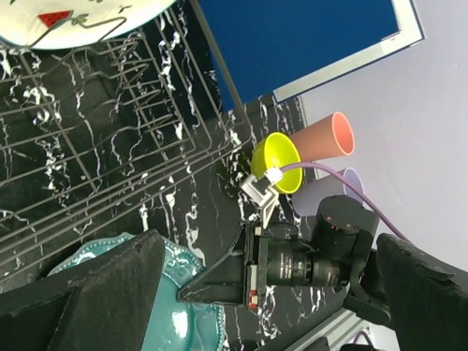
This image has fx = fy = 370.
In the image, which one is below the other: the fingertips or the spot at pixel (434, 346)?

the spot at pixel (434, 346)

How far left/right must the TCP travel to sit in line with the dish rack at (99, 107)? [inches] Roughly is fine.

9 inches to the left

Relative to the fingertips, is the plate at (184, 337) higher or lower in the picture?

lower

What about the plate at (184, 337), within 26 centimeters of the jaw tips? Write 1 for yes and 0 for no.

0

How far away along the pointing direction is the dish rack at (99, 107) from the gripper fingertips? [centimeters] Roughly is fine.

29 centimeters

